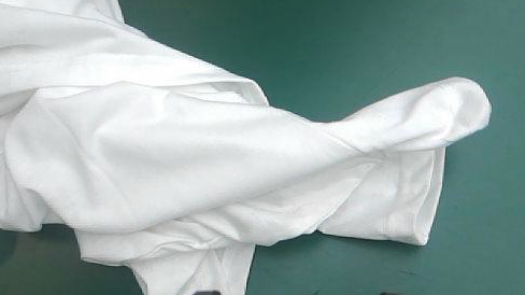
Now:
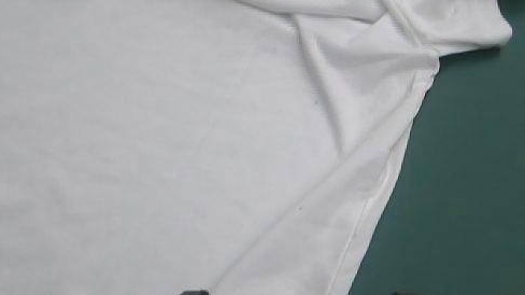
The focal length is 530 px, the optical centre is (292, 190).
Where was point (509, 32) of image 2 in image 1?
out of view
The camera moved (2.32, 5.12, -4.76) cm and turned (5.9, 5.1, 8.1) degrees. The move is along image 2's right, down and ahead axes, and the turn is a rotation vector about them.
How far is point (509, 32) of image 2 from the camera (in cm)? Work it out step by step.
In image 1: out of view, so can't triangulate
Depth by eye ~ 45.4 cm
